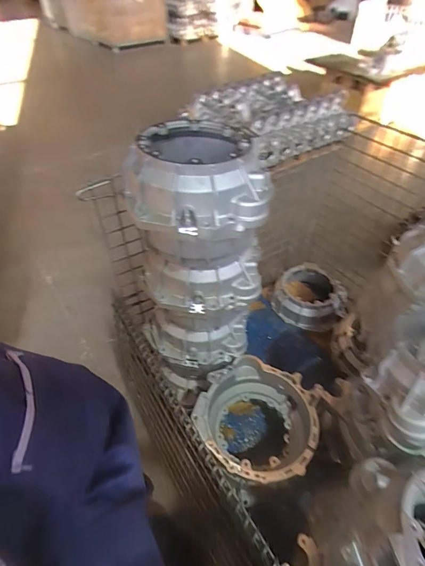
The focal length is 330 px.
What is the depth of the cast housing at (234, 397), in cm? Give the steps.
Edge pixels: (199, 394), (316, 450)
Real span ≈ 37.2 cm
Span in pixels = √((316 - 199)² + (450 - 394)²) = 130 px
Distance = focal length × real span / span in pixels = 330 × 37.2 / 130 = 94.4 cm
